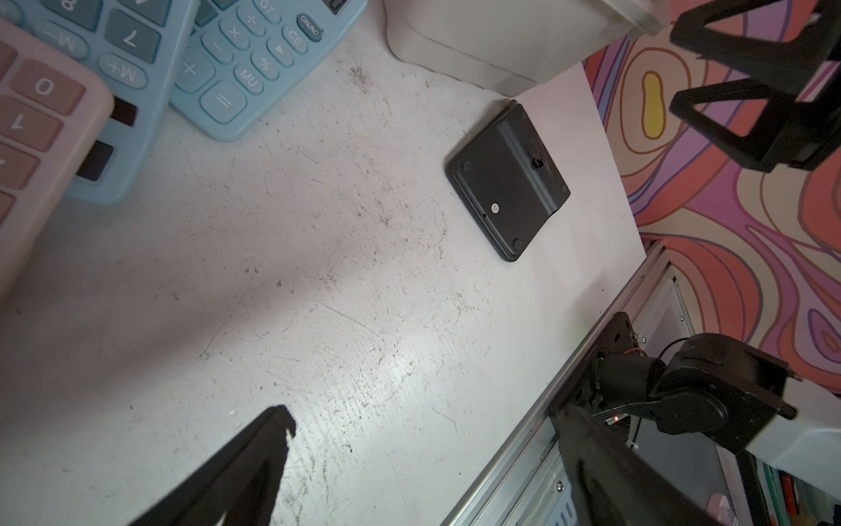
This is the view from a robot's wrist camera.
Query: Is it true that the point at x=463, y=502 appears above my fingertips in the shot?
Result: no
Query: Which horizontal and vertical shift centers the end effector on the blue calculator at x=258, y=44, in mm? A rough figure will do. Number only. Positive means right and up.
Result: -104, 117
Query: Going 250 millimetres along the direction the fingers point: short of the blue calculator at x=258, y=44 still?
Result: no
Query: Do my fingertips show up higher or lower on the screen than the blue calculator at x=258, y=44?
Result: lower
